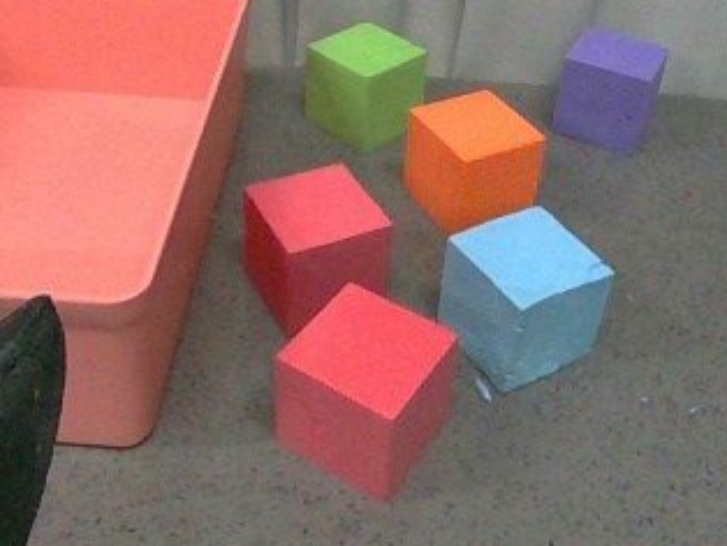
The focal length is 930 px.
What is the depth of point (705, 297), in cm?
53.2
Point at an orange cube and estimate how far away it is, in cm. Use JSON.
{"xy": [475, 156], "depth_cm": 53.3}
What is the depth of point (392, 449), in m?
0.387
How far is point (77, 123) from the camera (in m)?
0.647
